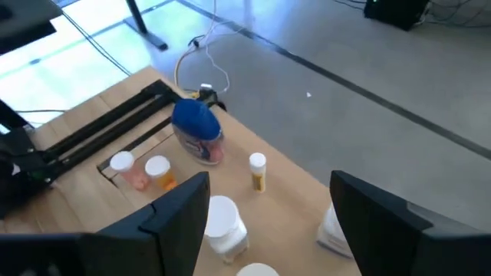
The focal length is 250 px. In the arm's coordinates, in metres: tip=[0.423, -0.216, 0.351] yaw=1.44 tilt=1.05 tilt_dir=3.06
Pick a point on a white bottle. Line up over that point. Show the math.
White bottle: pixel (225, 231)
Going straight down, the gripper lands at: (274, 274)
Error right in the picture ~ -0.042 m
Error up in the picture ~ 0.020 m
Picture right, in the arm's axes = (cos(yaw), sin(yaw)) = (cos(1.44), sin(1.44)) = (0.130, 0.991)
Picture up, in the arm's axes = (-sin(yaw), cos(yaw)) = (-0.991, 0.130)
Move = error right * picture right + error up * picture up = -0.042 * (0.130, 0.991) + 0.020 * (-0.991, 0.130) = (-0.025, -0.039) m
Goal = tip + move = (0.423, -0.216) + (-0.025, -0.039) = (0.398, -0.255) m
Length of the move = sqrt((-0.025)**2 + (-0.039)**2) = 0.046 m
Lined up before moving (within 0.02 m)? 0.046 >= 0.02, so no
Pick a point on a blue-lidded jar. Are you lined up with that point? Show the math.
Blue-lidded jar: pixel (196, 126)
Going straight down, the gripper lands at: (274, 274)
Error right in the picture ~ -0.084 m
Error up in the picture ~ 0.138 m
Picture right, in the arm's axes = (cos(yaw), sin(yaw)) = (cos(1.44), sin(1.44)) = (0.130, 0.991)
Picture up, in the arm's axes = (-sin(yaw), cos(yaw)) = (-0.991, 0.130)
Move = error right * picture right + error up * picture up = -0.084 * (0.130, 0.991) + 0.138 * (-0.991, 0.130) = (-0.148, -0.065) m
Goal = tip + move = (0.423, -0.216) + (-0.148, -0.065) = (0.275, -0.281) m
Length of the move = sqrt((-0.148)**2 + (-0.065)**2) = 0.162 m
Lined up (within 0.02 m)? 0.162 >= 0.02, so no
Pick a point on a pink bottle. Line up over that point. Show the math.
Pink bottle: pixel (121, 163)
Going straight down, the gripper lands at: (274, 274)
Error right in the picture ~ -0.175 m
Error up in the picture ~ 0.105 m
Picture right, in the arm's axes = (cos(yaw), sin(yaw)) = (cos(1.44), sin(1.44)) = (0.130, 0.991)
Picture up, in the arm's axes = (-sin(yaw), cos(yaw)) = (-0.991, 0.130)
Move = error right * picture right + error up * picture up = -0.175 * (0.130, 0.991) + 0.105 * (-0.991, 0.130) = (-0.127, -0.160) m
Goal = tip + move = (0.423, -0.216) + (-0.127, -0.160) = (0.296, -0.376) m
Length of the move = sqrt((-0.127)**2 + (-0.160)**2) = 0.204 m
Lined up before moving (within 0.02 m)? 0.204 >= 0.02, so no
